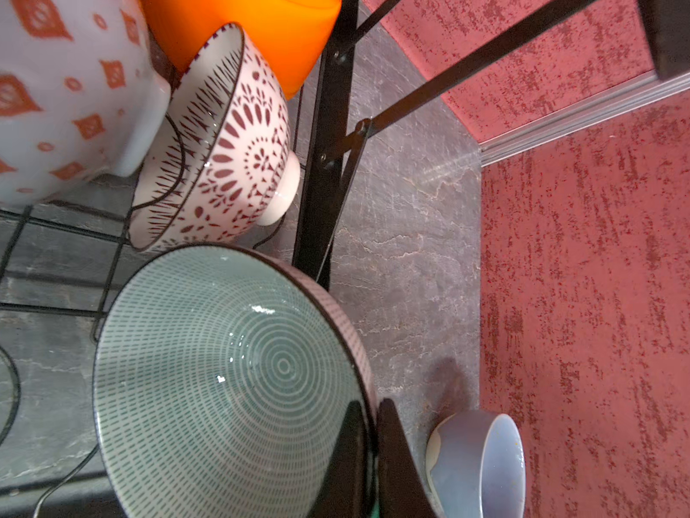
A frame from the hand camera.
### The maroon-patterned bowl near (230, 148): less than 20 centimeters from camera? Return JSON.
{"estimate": true}

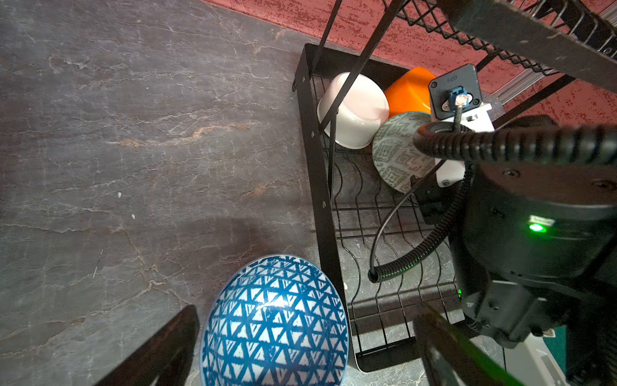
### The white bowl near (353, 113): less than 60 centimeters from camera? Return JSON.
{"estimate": true}

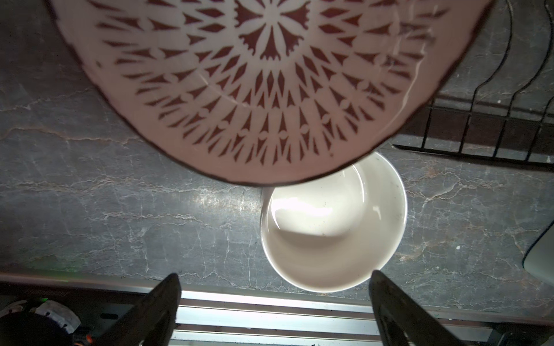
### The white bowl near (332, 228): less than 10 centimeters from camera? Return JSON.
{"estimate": false}

